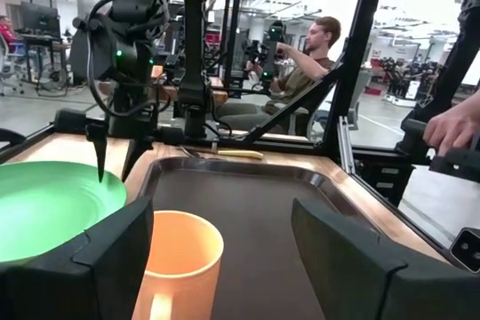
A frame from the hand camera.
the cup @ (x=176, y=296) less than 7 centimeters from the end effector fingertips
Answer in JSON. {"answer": false}
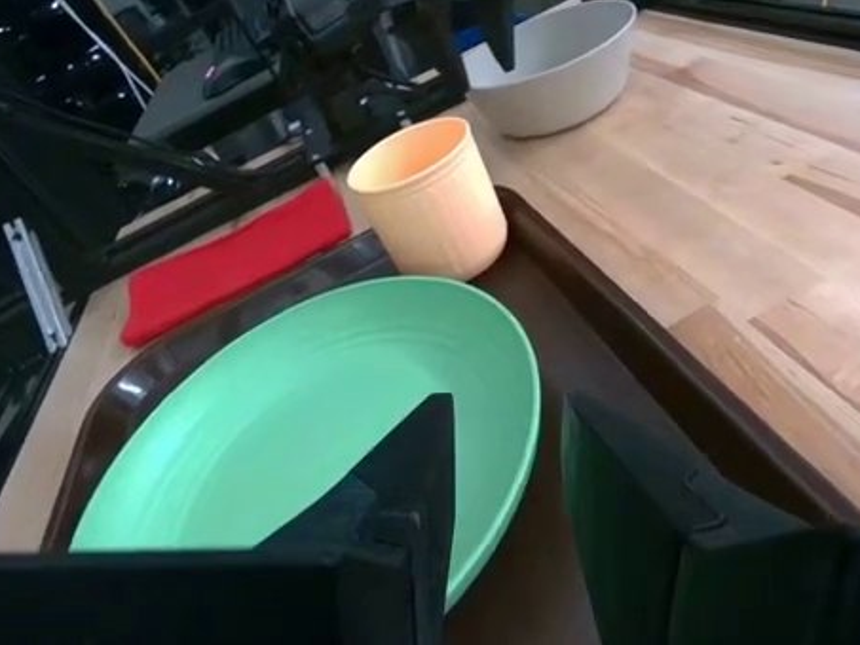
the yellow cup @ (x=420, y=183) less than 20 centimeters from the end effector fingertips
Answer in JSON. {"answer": false}
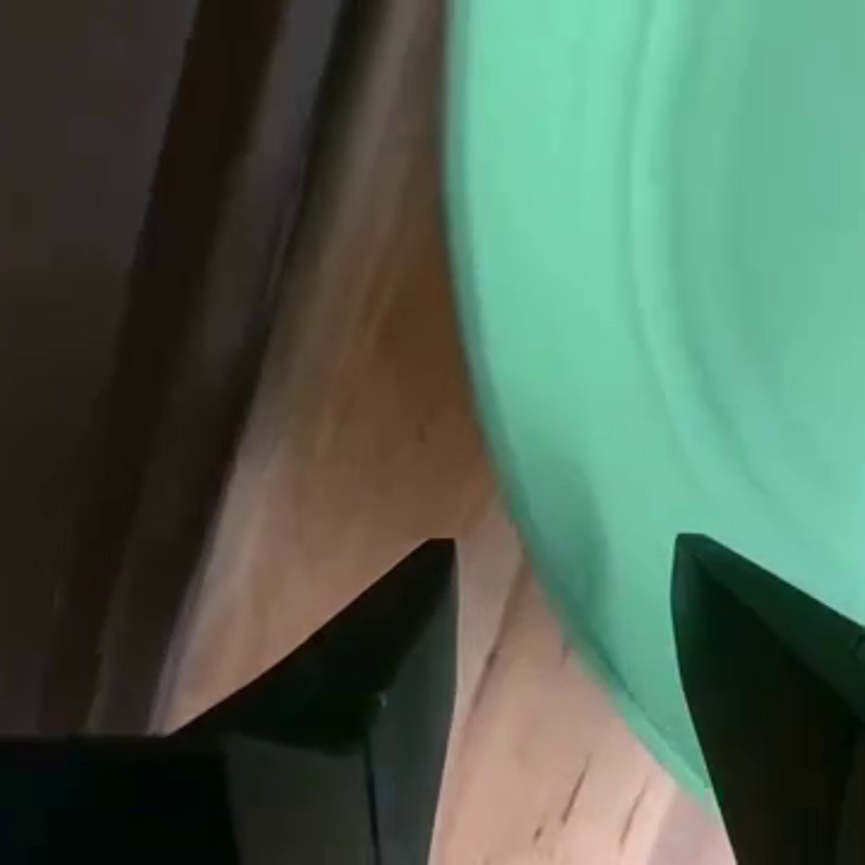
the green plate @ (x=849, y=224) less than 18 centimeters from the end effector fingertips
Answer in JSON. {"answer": true}
